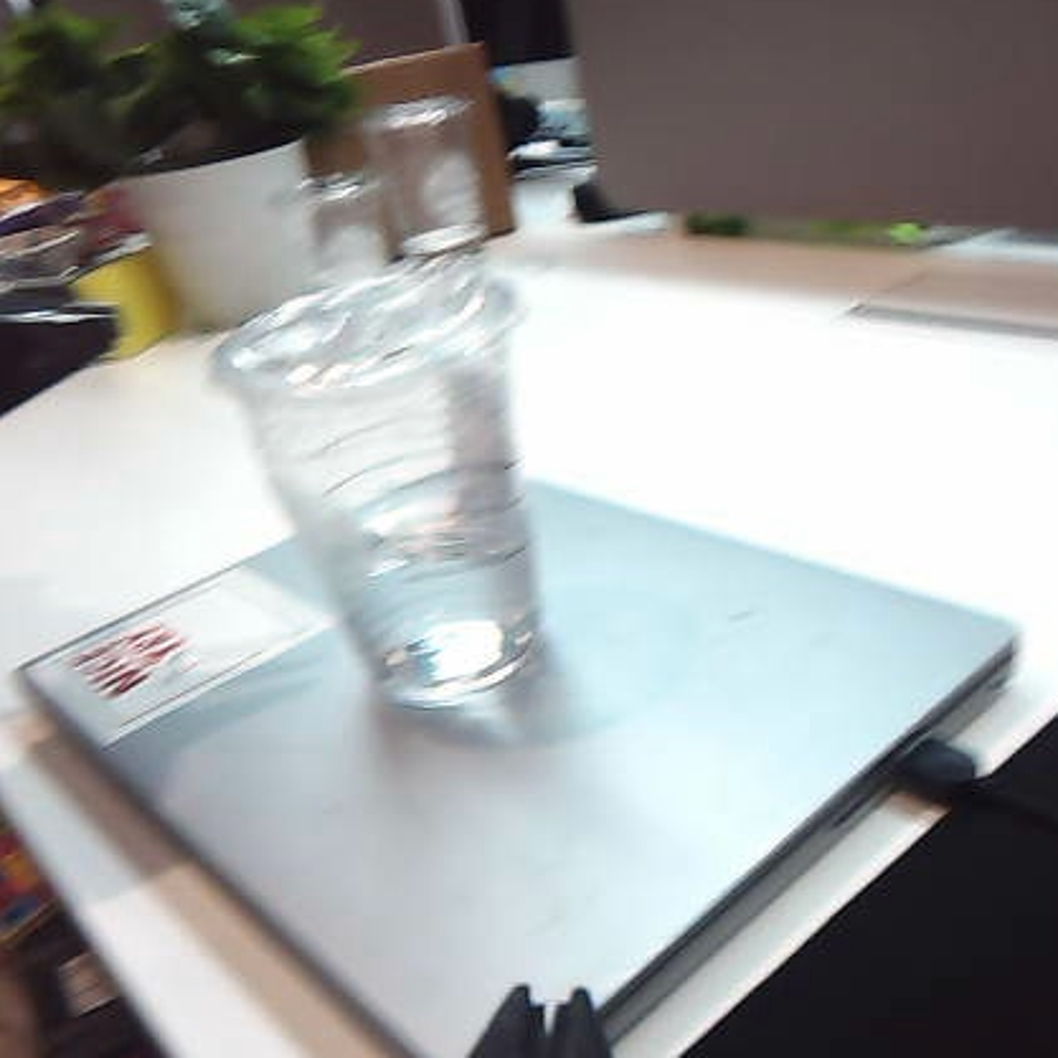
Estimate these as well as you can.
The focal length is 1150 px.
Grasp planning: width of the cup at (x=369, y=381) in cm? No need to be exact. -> 7 cm.
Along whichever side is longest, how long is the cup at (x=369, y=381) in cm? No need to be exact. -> 14 cm.
